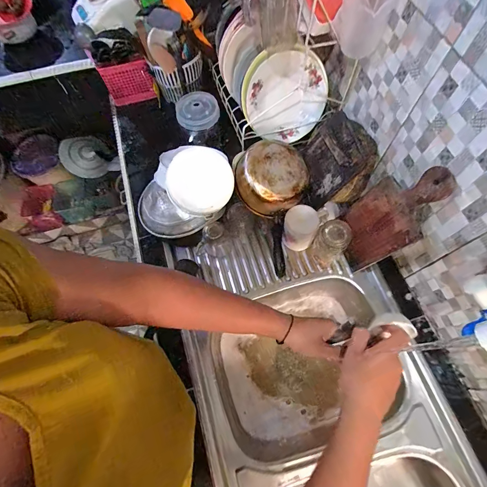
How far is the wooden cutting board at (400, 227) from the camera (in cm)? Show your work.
Endpoints: (350, 242), (457, 185)
Physical size: about 25.6 cm
Size in pixels = sqrt((457 - 350)^2 + (242 - 185)^2) = 121 px
Focal length: about 290 px
Distance from the camera = focal length * physical size / size in pixels = 290 * 25.6 / 121 = 61.4 cm
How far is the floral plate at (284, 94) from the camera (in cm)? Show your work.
Endpoints: (296, 45), (296, 142)
Physical size: about 24.5 cm
Size in pixels = 142 - 45 = 97 px
Distance from the camera = focal length * physical size / size in pixels = 290 * 24.5 / 97 = 73.2 cm
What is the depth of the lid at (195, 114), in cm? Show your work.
Endpoints: (175, 111), (220, 111)
Physical size: about 12.2 cm
Size in pixels = 220 - 175 = 45 px
Distance from the camera = focal length * physical size / size in pixels = 290 * 12.2 / 45 = 78.6 cm
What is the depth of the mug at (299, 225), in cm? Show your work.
Endpoints: (301, 204), (301, 251)
Physical size: about 11.6 cm
Size in pixels = 251 - 204 = 47 px
Distance from the camera = focal length * physical size / size in pixels = 290 * 11.6 / 47 = 71.6 cm
